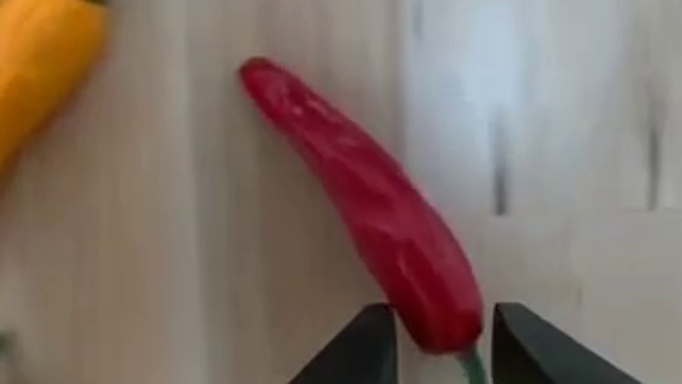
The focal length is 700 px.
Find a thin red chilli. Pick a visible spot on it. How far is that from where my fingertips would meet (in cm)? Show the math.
Where the fingertips would meet: at (444, 337), depth ≈ 10.9 cm
Thin red chilli: at (367, 198), depth ≈ 10.2 cm
Ahead = object depth - fingertip depth = 10.2 - 10.9 = -0.7 cm
Right of the fingertips ≈ -1.2 cm
Down from the fingertips ≈ -2.1 cm
Straight-line distance = sqrt(ahead^2 + right^2 + down^2) = sqrt((-0.7)^2 + (-1.2)^2 + (-2.1)^2) = 2.5 cm
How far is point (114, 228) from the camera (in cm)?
11.2
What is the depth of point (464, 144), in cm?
11.5
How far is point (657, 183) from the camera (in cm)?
11.8
